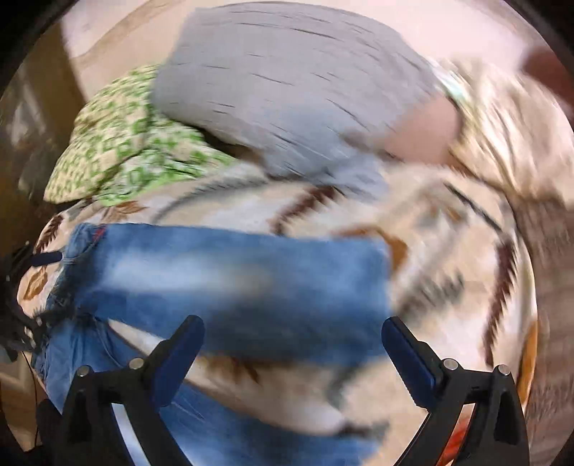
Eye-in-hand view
- Please determine how far apart the point at <154, 288> and the blanket located at <448, 258> are. Answer in inches.
- ~15.8 inches
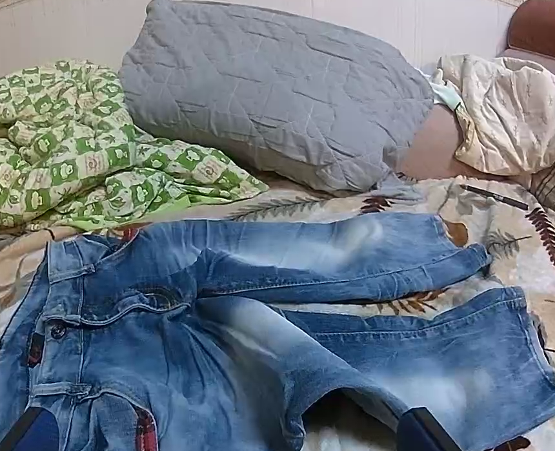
- Please determine how far apart the cream pillow located at <512, 111> and the green checked quilt located at <48, 156> are. Answer in inches.
- ~37.6 inches
